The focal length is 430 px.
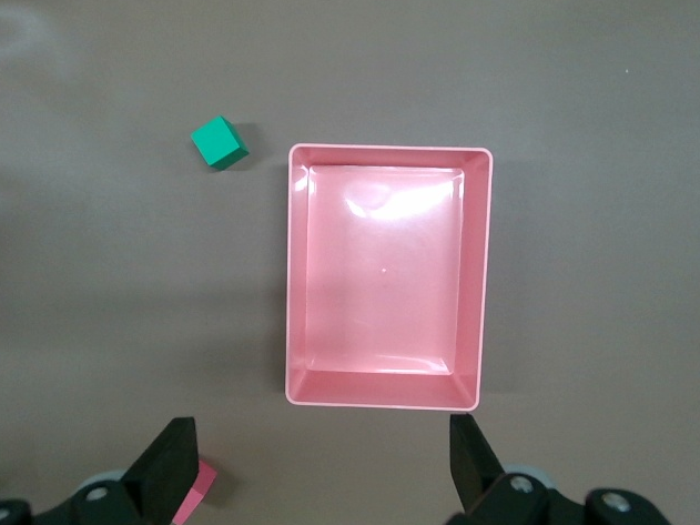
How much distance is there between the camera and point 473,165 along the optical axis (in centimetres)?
55.3

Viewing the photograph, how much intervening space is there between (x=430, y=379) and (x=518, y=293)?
0.574 feet

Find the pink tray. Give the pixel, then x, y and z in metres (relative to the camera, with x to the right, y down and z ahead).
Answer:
[383,390], at (0.045, 0.171, 0.574)

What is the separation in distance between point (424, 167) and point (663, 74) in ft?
1.138

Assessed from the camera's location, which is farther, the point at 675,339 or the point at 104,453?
the point at 104,453

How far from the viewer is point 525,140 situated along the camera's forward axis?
23.33 inches

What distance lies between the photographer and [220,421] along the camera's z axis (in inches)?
25.43

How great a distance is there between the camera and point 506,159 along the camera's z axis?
23.46 inches

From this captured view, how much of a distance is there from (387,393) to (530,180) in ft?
1.160

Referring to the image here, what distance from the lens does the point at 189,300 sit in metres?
0.631

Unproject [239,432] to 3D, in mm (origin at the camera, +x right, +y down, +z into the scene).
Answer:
(-168, 257, 646)

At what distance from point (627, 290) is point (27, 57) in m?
0.916

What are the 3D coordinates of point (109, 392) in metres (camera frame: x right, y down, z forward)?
(-0.367, 0.198, 0.648)

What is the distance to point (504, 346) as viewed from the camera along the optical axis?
2.030 ft

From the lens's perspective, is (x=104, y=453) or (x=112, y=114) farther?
(x=104, y=453)

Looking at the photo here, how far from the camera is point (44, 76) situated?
61.0 centimetres

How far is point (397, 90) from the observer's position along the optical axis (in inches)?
23.37
